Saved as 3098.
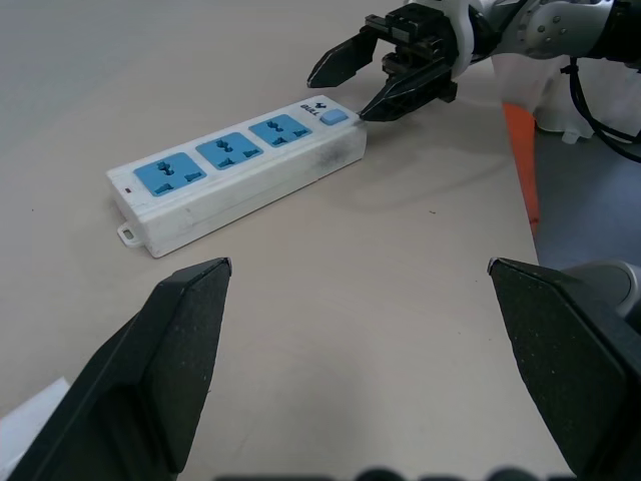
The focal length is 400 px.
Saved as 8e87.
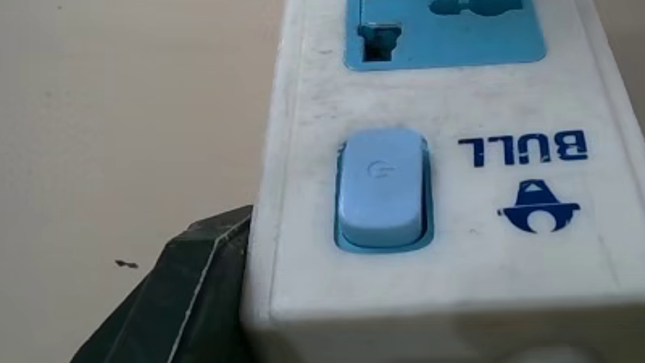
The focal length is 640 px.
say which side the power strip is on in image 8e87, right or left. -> right
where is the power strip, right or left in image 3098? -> left
